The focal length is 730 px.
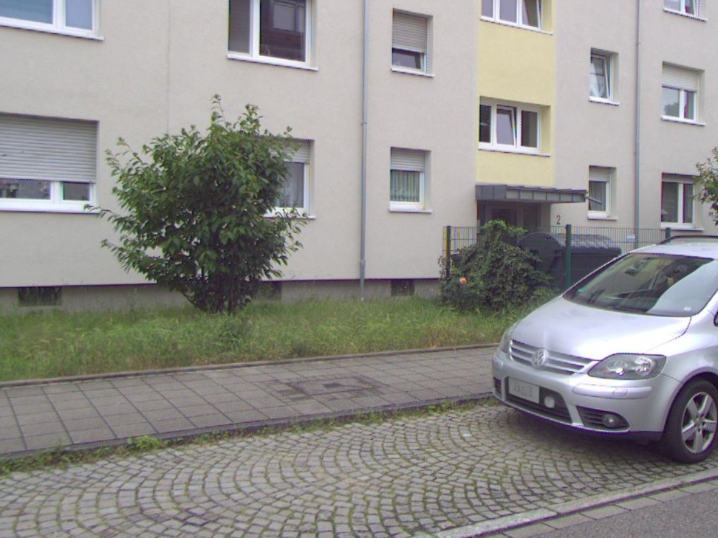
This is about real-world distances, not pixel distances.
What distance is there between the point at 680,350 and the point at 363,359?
355 centimetres

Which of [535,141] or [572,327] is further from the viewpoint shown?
[535,141]

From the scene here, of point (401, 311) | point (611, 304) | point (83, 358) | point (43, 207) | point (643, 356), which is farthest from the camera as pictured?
point (43, 207)

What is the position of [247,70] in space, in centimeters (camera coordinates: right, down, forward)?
(-203, -347, 1305)

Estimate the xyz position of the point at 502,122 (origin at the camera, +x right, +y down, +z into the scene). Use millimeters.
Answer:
(3618, -3532, 18145)

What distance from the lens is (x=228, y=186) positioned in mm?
9176

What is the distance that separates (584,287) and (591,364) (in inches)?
66.8

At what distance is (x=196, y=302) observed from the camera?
1013 cm

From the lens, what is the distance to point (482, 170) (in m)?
15.9

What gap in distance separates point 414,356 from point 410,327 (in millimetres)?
1098

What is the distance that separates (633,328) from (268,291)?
743 centimetres

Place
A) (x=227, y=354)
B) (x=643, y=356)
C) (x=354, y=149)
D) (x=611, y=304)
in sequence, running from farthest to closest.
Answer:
(x=354, y=149) → (x=227, y=354) → (x=611, y=304) → (x=643, y=356)

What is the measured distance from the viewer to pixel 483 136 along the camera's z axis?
53.6ft

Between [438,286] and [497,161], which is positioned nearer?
[438,286]

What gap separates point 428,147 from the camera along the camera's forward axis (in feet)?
49.7

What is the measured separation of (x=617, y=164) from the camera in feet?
59.3

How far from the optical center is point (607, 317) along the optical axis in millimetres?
5663

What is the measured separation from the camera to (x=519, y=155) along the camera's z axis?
54.1 feet

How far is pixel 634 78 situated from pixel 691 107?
268 cm

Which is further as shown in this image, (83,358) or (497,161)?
(497,161)

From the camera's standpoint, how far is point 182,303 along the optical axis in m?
11.1

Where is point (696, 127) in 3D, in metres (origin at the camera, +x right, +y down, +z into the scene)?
(9.20, -3.71, 19.65)

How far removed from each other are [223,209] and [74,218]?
122 inches
